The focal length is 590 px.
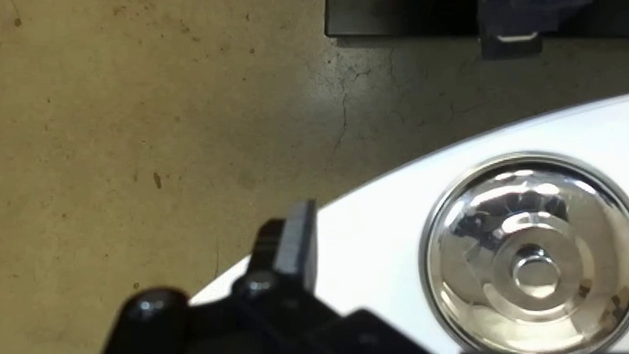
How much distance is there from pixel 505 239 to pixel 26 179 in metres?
1.106

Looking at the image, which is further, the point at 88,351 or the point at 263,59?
the point at 88,351

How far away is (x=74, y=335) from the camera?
118.1 centimetres

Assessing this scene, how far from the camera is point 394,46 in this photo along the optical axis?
990mm

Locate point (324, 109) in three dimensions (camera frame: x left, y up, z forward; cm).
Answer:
(-1.9, 11.7, 102.6)

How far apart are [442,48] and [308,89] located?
23.9 centimetres

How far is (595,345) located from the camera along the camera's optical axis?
23.5 centimetres

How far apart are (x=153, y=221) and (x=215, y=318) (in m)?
1.035

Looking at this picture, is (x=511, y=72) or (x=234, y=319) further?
(x=511, y=72)

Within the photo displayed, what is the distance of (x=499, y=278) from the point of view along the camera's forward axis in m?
0.240

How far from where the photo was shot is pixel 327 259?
26.5cm

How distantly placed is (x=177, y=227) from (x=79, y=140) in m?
0.240

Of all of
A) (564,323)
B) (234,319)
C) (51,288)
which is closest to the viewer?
(234,319)

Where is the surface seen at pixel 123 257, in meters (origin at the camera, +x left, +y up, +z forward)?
(0.348, -0.147, 1.134)

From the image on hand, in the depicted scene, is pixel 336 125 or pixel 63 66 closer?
pixel 336 125

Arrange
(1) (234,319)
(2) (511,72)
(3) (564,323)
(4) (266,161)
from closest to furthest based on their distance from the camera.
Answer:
1. (1) (234,319)
2. (3) (564,323)
3. (2) (511,72)
4. (4) (266,161)

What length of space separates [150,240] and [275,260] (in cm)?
103.6

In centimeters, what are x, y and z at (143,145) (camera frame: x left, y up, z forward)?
(30.5, 5.7, 109.5)

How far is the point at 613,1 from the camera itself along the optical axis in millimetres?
836

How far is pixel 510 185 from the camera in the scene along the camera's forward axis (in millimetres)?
238

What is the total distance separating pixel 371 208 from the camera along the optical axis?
0.258 meters

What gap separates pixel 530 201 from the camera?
0.236m

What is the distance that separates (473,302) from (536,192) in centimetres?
5.3
